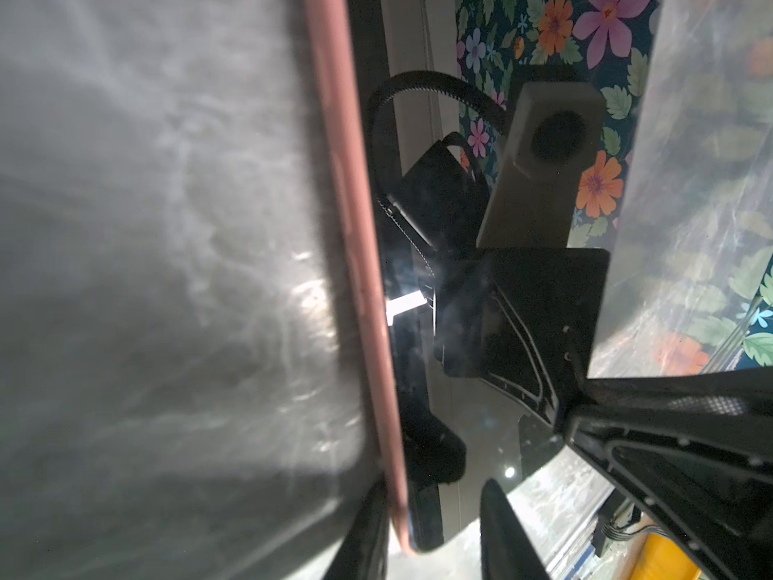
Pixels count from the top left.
What's the distance from the claw tips to the salmon-pink phone case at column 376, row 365? Measure in inches. A rough figure will do. Leave out the unit.

2

